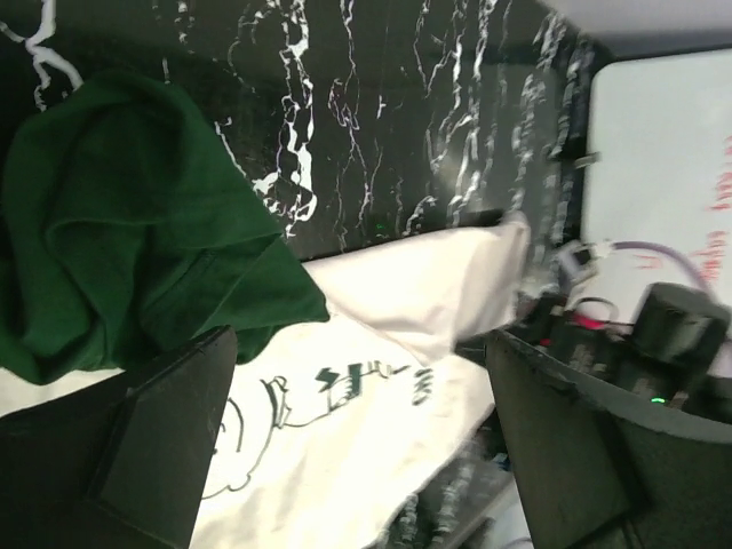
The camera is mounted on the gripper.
I'm trying to tell which is farther from the camera, the spot at pixel (397,302) or the spot at pixel (562,493). Answer in JSON. Answer: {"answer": "spot at pixel (397,302)"}
Say how far the spot at pixel (468,253) is from the spot at pixel (543,394). Use m. Answer in JSON. Answer: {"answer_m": 0.378}
Could you estimate how far the spot at pixel (509,479) is from the camera in m? Answer in JSON. Answer: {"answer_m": 0.792}
